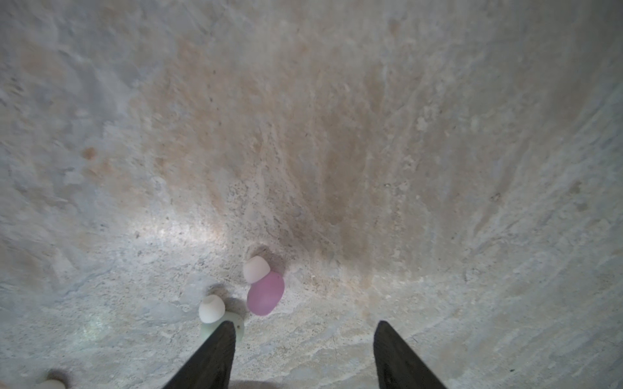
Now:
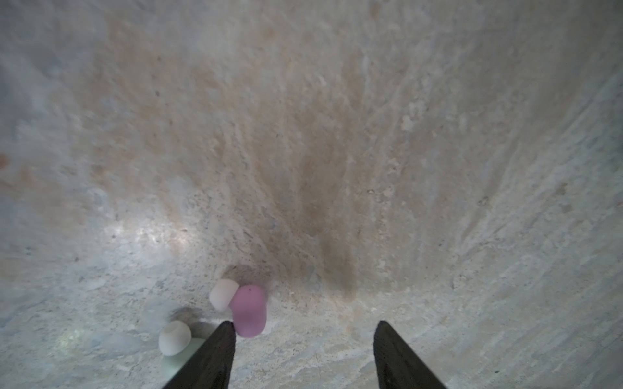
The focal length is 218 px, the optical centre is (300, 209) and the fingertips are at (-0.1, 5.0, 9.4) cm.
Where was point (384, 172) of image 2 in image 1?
[400, 168]
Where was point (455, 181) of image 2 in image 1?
[467, 177]
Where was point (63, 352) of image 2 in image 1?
[119, 316]
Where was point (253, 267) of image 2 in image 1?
[280, 251]
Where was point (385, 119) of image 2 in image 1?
[402, 121]
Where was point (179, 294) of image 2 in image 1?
[216, 271]
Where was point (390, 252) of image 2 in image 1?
[405, 242]
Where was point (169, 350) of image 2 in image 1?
[207, 319]
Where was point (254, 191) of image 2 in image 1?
[285, 182]
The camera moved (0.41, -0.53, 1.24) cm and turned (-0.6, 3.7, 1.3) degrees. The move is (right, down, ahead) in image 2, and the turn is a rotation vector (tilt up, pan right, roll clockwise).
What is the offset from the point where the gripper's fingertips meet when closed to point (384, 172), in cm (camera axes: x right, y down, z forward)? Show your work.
Same point in image 1: (400, 168)
Lens distortion: small
With the camera's turn undone = (400, 168) rotated by (0.6, -3.7, -1.3) degrees = (383, 165)
Disparity in y = 165 - 172 = -7 px, too small to triangulate
Depth by eye: about 8.8 cm
Right of the camera = (x - centre x) * depth / focal length = (384 - 300) * 8.8 / 218 = 3.4 cm
Down from the camera = (y - centre y) * depth / focal length = (172 - 209) * 8.8 / 218 = -1.5 cm
Offset = (right, down, depth) - fingertips = (3.4, -1.5, 8.8) - (-0.1, 5.0, 9.4) = (3.5, -6.5, -0.6) cm
Between the fingers? no
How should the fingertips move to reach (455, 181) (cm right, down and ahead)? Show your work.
Same point in image 1: (467, 177)
Lens distortion: small
With the camera's turn undone = (467, 177) rotated by (0.6, -3.7, -1.3) degrees = (445, 173)
Disparity in x = 445 - 455 = -10 px
Pixels from centre = 445 - 300 = 145 px
Depth = (focal length * move right - pixels from centre * move ahead) / disparity = (218 * 0.41 - 145 * 1.24) / (-10) = (89.38 - 179.8) / (-10) = -90.42 / (-10) = 9.0 cm
Right of the camera = (x - centre x) * depth / focal length = (455 - 300) * 9.0 / 218 = 6.4 cm
Down from the camera = (y - centre y) * depth / focal length = (181 - 209) * 9.0 / 218 = -1.2 cm
Offset = (right, down, depth) - fingertips = (6.4, -1.2, 9.0) - (-0.1, 5.0, 9.4) = (6.5, -6.2, -0.4) cm
Between the fingers? no
